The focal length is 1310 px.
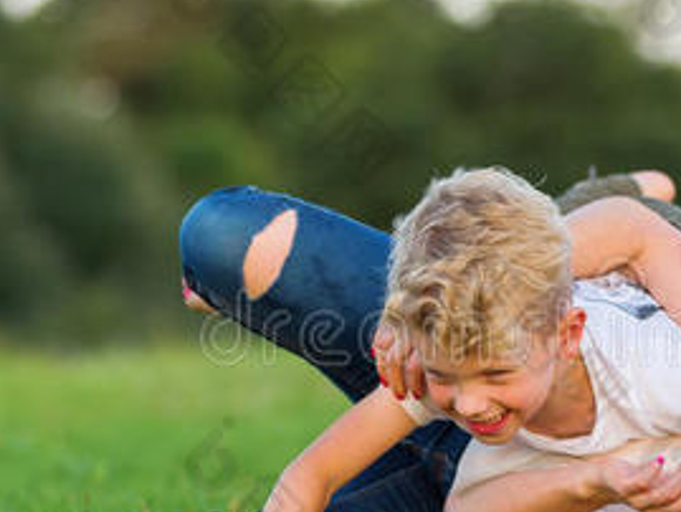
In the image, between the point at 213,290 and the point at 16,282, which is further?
the point at 16,282

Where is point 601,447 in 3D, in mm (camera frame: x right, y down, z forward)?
(679, 500, 3376)

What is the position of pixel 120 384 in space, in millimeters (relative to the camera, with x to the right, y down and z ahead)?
(-1801, 1060, 11155)

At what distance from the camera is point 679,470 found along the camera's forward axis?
2853mm

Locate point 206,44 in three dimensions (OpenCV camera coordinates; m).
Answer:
(-4.40, -7.04, 44.99)

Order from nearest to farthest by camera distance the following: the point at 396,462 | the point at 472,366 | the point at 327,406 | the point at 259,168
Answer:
the point at 472,366, the point at 396,462, the point at 327,406, the point at 259,168

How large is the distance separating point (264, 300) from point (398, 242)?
2.70ft

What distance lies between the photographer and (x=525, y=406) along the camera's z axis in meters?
3.18

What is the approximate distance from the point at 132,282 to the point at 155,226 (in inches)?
63.9

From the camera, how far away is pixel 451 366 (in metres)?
3.14

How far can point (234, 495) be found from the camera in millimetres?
5429

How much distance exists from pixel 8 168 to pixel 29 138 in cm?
114

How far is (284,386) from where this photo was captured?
11.4 metres

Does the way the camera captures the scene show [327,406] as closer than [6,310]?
Yes

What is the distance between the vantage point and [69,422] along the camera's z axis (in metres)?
8.66

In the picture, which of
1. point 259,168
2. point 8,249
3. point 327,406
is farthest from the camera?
point 259,168

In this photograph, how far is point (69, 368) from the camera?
1277 centimetres

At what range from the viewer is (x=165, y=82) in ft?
150

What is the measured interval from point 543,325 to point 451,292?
10.9 inches

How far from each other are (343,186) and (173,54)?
1574 centimetres

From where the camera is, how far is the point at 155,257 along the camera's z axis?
117ft

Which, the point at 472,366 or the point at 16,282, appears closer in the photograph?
the point at 472,366

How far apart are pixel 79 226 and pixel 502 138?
11.4 meters
